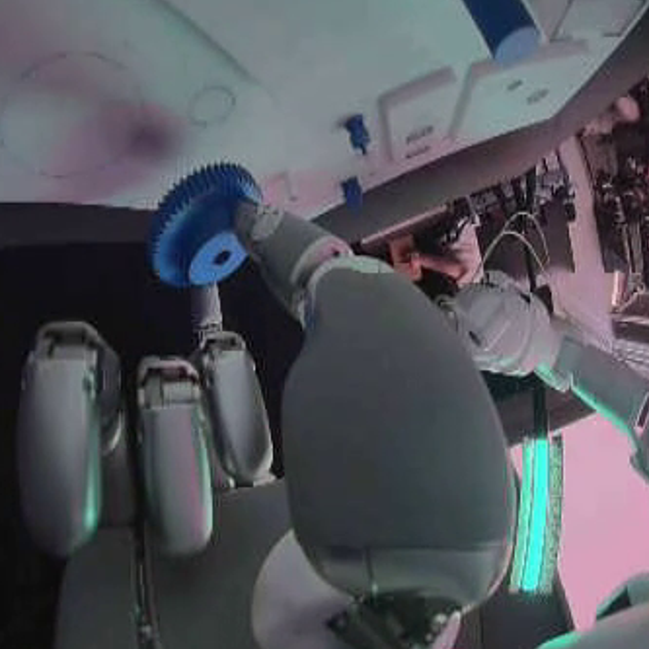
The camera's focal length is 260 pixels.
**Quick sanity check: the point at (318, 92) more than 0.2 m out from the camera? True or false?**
false

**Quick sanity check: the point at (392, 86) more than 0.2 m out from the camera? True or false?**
false

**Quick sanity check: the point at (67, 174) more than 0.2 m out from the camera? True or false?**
false

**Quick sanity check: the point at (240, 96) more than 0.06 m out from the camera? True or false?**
true

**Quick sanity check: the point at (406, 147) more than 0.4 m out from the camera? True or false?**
false

